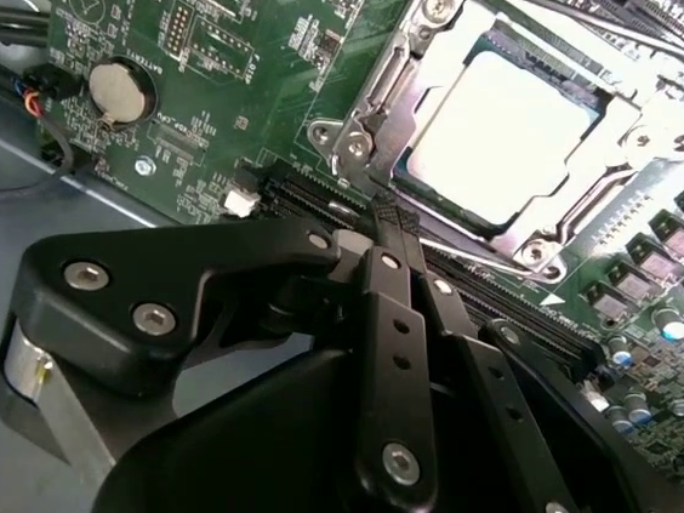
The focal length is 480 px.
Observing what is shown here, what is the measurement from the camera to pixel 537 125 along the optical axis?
13.8cm

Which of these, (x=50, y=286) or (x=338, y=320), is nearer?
(x=50, y=286)

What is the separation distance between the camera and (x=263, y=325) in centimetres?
10.8

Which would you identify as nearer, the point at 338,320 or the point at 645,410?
the point at 338,320

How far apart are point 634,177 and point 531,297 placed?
0.054m

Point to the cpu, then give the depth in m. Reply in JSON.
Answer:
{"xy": [502, 125], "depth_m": 0.139}

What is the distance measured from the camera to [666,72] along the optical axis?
0.129 m

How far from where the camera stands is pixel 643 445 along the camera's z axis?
0.204 metres

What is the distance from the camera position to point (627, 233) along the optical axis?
157mm

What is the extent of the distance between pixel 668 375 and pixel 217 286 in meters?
0.181

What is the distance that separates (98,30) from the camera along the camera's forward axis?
0.518ft

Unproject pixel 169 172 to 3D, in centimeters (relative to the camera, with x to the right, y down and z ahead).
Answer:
(-6.5, -3.1, 18.1)

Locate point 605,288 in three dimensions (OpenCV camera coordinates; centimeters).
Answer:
(9.2, 1.1, 16.5)

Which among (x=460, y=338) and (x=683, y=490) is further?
(x=683, y=490)

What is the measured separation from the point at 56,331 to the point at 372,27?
117 millimetres

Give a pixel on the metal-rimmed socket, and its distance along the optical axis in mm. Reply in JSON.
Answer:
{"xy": [364, 130], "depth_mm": 151}

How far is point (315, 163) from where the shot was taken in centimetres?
16.6

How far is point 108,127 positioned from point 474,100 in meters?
0.122

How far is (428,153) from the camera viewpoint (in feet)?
0.487
